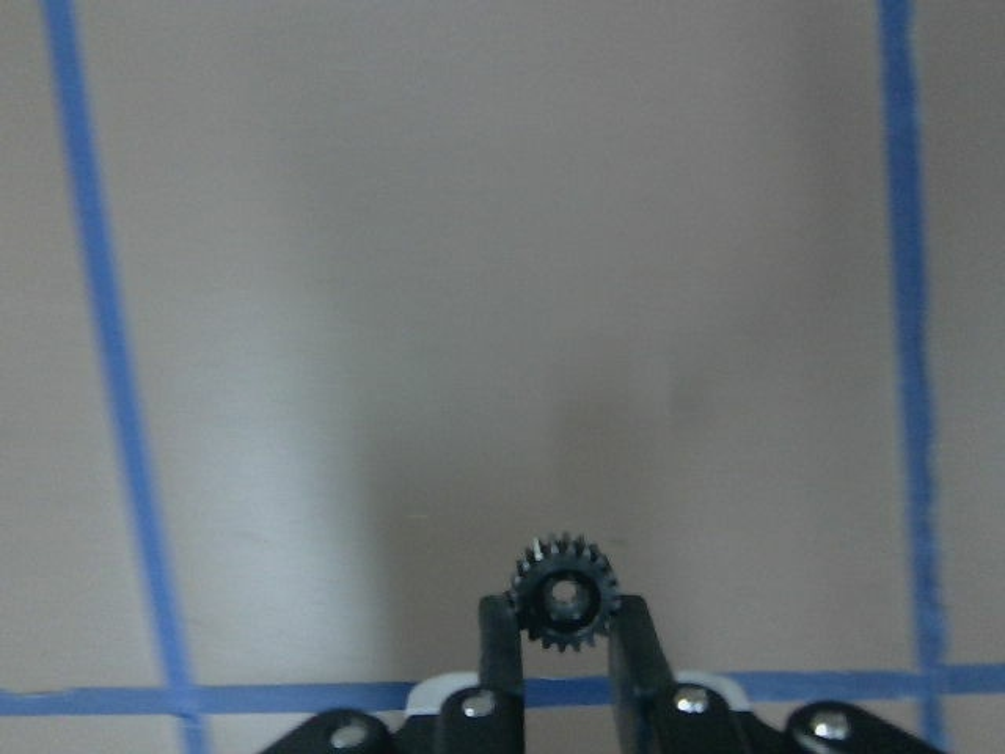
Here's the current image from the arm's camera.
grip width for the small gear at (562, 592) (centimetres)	2.2
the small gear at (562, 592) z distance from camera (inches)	6.3
